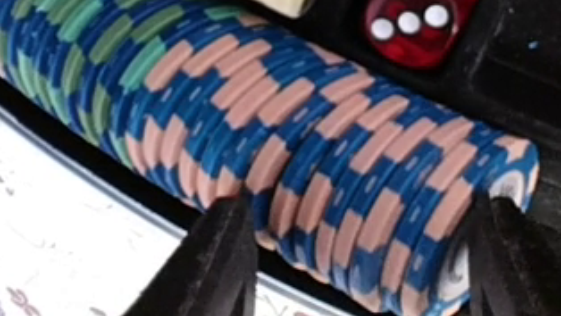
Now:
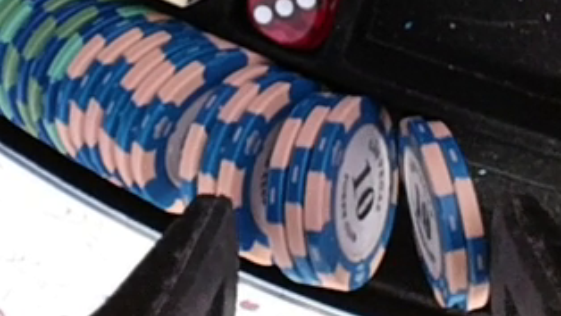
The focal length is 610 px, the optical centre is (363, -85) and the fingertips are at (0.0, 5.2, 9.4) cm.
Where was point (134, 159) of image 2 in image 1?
[222, 185]
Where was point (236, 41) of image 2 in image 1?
[345, 55]
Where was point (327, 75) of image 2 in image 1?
[448, 99]
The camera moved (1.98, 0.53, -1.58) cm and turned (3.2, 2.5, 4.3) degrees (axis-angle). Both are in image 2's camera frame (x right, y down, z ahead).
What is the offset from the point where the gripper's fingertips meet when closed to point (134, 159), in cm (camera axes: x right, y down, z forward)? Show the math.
In image 1: (222, 185)
Lens distortion: large, but it has little effect on this depth
With the camera's turn undone = (222, 185) rotated by (-3.2, -2.5, -4.3) degrees = (212, 241)
Parallax in y = 241 - 159 = 82 px
Pixels from centre = 241 - (-85) = 326 px
Depth = (focal length · move down - pixels from centre · move ahead) / parallax = (610 · 0.53 - 326 · (-1.58)) / 82 = (323.3 - (-515.08)) / 82 = 838.38 / 82 = 10.2 cm
Right of the camera ≈ -4.3 cm
Down from the camera ≈ 4.6 cm
Offset = (right, down, depth) - fingertips = (-4.3, 4.6, 10.2) - (0.0, 5.2, 9.4) = (-4.3, -0.6, 0.8) cm
Would the fingertips close on that exact spot? maybe
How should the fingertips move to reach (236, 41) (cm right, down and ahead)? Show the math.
In image 1: (345, 55)
Lens distortion: small
With the camera's turn undone = (345, 55) rotated by (-3.2, -2.5, -4.3) degrees = (330, 94)
Parallax in x = 330 - 236 = 94 px
Pixels from centre = 330 - 363 = -33 px
Depth = (focal length · move right - pixels from centre · move ahead) / parallax = (610 · 1.98 - (-33) · (-1.58)) / 94 = (1207.8 - 52.14) / 94 = 1155.66 / 94 = 12.3 cm
Right of the camera = (x - centre x) · depth / focal length = (236 - 363) · 12.3 / 610 = -2.6 cm
Down from the camera = (y - centre y) · depth / focal length = (41 - (-85)) · 12.3 / 610 = 2.5 cm
Offset = (right, down, depth) - fingertips = (-2.6, 2.5, 12.3) - (0.0, 5.2, 9.4) = (-2.6, -2.7, 2.9) cm
Would the fingertips close on that exact spot? no
